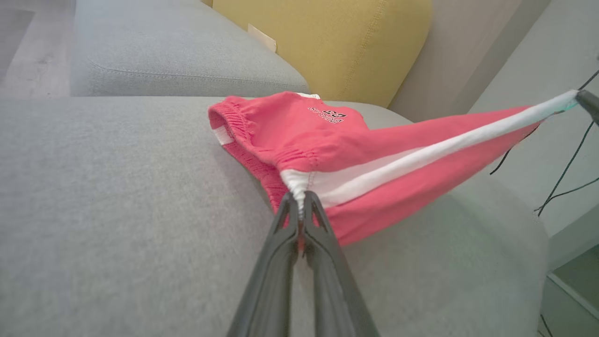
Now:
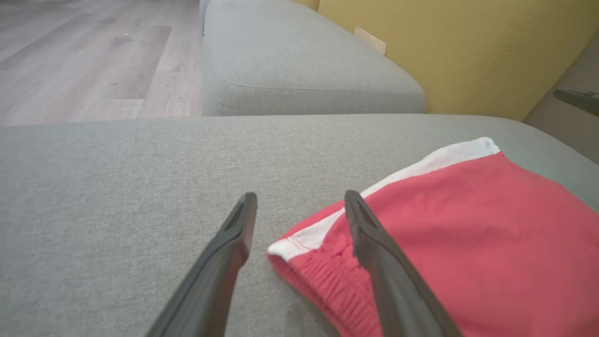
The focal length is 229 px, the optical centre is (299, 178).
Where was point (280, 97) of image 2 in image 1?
[162, 83]
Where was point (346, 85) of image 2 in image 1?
[233, 74]
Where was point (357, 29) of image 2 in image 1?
[250, 26]
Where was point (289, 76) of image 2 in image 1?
[171, 62]
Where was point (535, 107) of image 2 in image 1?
[395, 97]
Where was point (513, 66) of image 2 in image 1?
[371, 62]
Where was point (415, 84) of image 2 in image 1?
[300, 76]
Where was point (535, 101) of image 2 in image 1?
[393, 91]
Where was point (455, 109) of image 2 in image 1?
[334, 98]
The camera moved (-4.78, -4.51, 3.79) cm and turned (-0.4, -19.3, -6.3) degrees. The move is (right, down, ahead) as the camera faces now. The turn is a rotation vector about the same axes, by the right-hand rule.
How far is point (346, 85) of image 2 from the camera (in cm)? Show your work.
Match in image 1: (233, 74)
Lens distortion: small
Without the rotation = (233, 74) rotated by (0.4, 19.3, 6.3) degrees = (323, 73)
Disparity in x = 323 - 346 = -23 px
Pixels from centre = 323 - 299 = 24 px
Depth = (focal length * move right - pixels from centre * move ahead) / disparity = (229 * (-4.78) - 24 * 3.79) / (-23) = (-1094.62 - 90.96) / (-23) = -1185.58 / (-23) = 51.5 cm
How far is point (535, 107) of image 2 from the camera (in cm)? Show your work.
Match in image 1: (395, 97)
Lens distortion: too large to triangulate
Depth ≈ 65.2 cm
